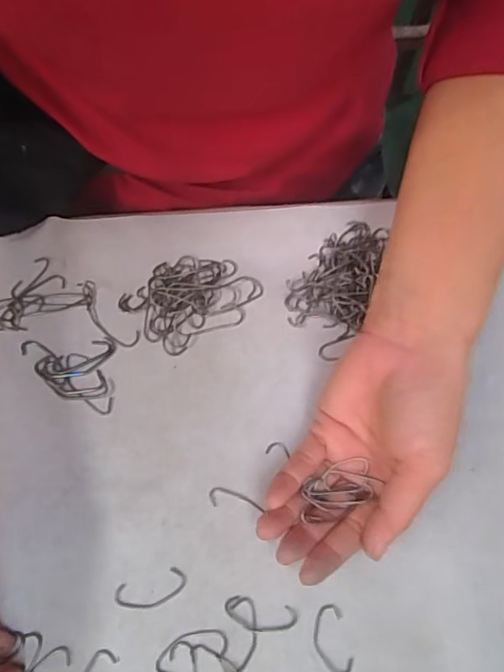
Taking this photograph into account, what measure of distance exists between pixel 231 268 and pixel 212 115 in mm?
93

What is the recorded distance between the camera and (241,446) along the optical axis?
0.307 m

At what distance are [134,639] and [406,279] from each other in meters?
0.230

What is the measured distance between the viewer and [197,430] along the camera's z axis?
31.0 cm

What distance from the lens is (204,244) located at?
1.201 feet

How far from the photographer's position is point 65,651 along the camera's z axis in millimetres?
250

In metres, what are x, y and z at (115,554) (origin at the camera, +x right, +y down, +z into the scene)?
(-0.076, 0.121, 0.275)

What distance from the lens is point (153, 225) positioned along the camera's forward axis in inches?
14.58

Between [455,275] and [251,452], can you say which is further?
[251,452]

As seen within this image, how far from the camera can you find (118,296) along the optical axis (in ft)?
1.134

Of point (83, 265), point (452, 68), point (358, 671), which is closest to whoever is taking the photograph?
point (358, 671)

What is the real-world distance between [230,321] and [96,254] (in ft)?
0.330

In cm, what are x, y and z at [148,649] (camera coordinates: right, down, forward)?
(-5.4, 16.4, 25.4)

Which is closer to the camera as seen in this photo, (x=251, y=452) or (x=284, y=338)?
(x=251, y=452)

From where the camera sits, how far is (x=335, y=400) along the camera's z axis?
28.4 centimetres

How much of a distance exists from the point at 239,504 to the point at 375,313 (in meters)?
0.126

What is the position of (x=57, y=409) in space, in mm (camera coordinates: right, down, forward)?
(-117, 45, 308)

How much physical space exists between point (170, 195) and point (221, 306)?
92 mm

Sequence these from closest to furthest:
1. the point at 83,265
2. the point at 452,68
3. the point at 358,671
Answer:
1. the point at 358,671
2. the point at 452,68
3. the point at 83,265

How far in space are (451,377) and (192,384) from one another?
0.147m

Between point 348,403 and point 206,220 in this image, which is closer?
point 348,403

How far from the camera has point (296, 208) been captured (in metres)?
0.378

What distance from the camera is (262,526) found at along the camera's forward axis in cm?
25.8
